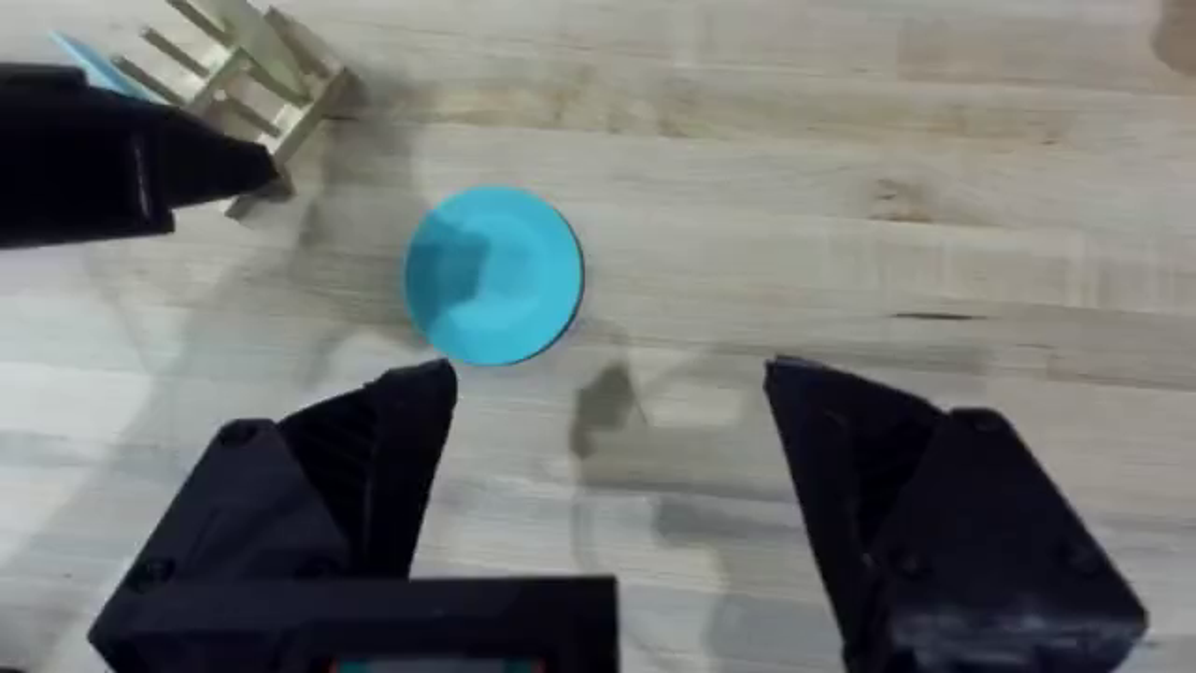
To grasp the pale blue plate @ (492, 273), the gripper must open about 11.4cm.
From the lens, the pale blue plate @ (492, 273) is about 43.5cm away.
